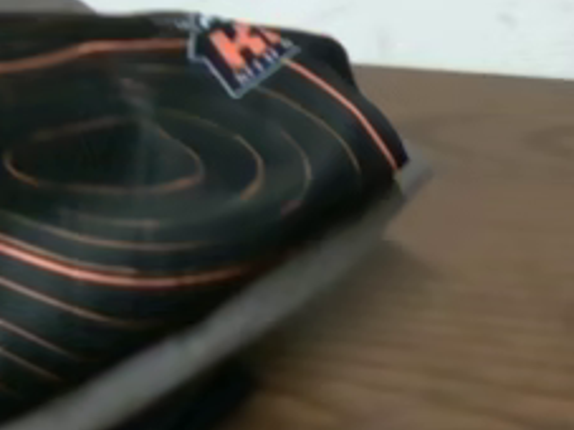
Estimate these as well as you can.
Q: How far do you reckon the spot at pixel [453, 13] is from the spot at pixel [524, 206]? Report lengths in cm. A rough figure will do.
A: 19 cm
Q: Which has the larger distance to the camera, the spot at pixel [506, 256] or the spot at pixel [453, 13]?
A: the spot at pixel [453, 13]
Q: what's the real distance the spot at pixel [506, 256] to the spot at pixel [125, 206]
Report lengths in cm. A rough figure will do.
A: 22 cm
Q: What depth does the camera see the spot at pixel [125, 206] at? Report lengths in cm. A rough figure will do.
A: 25 cm
